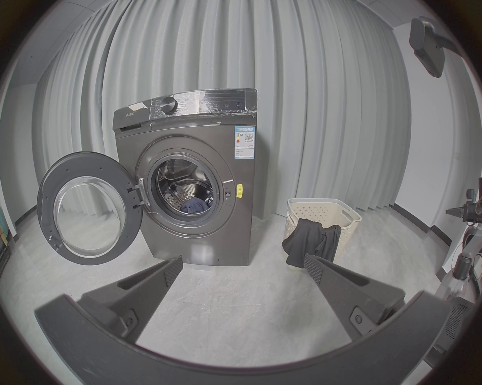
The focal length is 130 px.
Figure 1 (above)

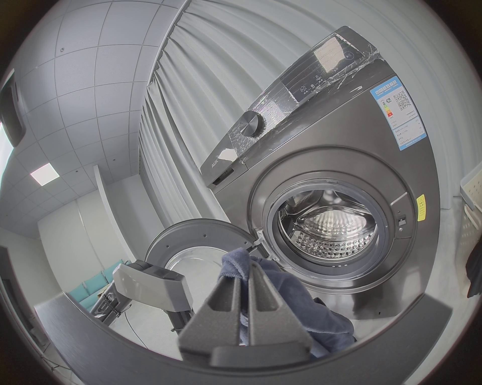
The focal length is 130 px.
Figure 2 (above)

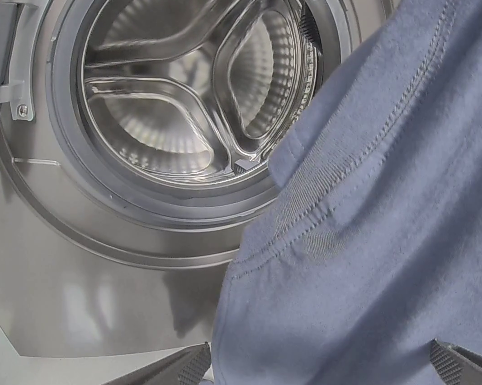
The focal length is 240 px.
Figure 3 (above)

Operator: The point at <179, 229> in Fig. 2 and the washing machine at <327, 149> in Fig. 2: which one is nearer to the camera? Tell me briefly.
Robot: Closer: the washing machine at <327, 149> in Fig. 2
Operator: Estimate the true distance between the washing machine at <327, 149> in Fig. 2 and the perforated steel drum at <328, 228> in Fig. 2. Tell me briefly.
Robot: roughly 48.4cm
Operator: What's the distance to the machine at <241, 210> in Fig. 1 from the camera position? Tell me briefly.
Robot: Around 53.8cm.
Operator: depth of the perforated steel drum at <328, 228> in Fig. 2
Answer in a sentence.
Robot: Its depth is about 54.2cm.
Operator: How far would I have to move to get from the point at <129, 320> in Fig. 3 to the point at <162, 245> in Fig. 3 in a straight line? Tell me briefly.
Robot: Close to 15.5cm.
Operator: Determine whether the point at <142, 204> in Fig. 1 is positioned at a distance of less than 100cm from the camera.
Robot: yes
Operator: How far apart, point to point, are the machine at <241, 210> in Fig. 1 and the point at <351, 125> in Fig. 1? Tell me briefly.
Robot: Estimated: 123.7cm.
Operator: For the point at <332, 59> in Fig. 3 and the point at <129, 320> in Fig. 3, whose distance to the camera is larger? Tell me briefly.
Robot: Farther: the point at <129, 320> in Fig. 3
